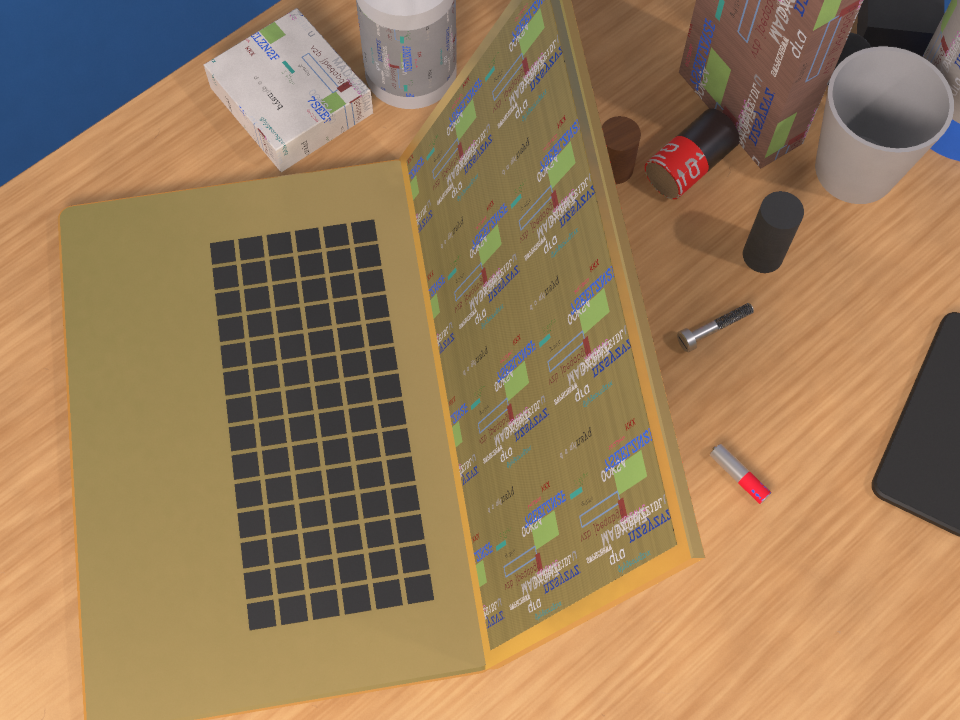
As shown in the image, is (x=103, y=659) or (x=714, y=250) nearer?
(x=103, y=659)

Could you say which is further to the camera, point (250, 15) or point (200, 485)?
point (250, 15)

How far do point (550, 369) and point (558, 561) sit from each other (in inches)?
4.09

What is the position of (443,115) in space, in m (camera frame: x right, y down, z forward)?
(-0.024, -0.158, 0.868)

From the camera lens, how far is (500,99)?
2.622 feet

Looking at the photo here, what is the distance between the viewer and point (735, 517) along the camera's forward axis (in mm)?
842

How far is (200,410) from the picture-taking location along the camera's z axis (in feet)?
2.805

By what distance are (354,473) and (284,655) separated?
0.390 ft

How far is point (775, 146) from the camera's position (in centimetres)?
92.1

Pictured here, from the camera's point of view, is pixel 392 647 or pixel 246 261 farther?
pixel 246 261

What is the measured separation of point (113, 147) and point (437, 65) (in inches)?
9.25

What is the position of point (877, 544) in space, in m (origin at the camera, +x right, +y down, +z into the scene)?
(0.247, 0.114, 0.836)

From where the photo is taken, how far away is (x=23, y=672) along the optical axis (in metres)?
0.802

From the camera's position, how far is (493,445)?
0.793m

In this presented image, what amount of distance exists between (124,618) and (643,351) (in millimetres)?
361

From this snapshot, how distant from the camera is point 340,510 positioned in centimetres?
82.9

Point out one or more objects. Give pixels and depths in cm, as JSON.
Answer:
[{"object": "battery", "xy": [740, 473], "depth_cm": 84.3}, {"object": "laptop", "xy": [368, 408], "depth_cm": 85.5}]

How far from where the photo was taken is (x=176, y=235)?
0.904 metres
